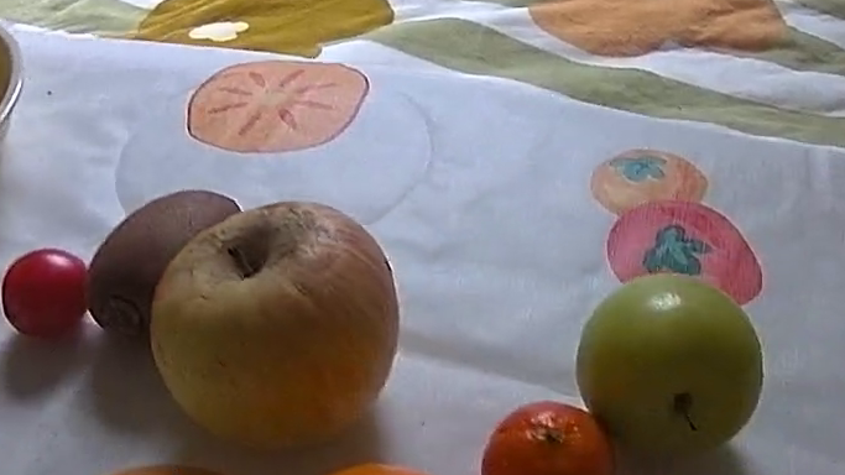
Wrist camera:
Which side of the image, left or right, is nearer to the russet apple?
Left

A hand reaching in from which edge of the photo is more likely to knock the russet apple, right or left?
Left

